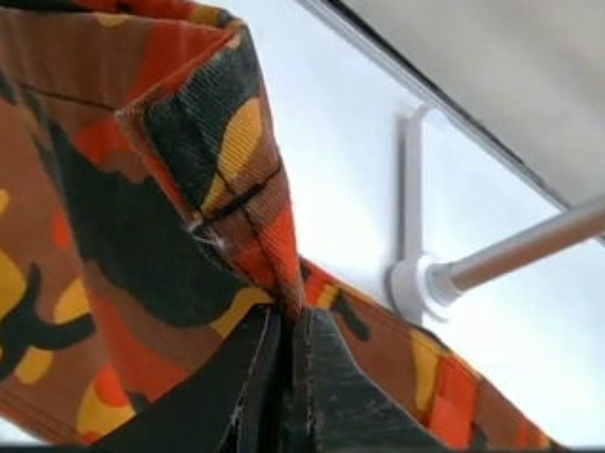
Quick one: the surface at (55,146) nearer the lens than the cloth located at (162,152)? True or false?
Answer: false
What's the depth to the surface at (88,217)? In millimeters, please. Number only.
Answer: 167
The surface at (93,427) — depth? In millimeters, please. Number only.
Answer: 389
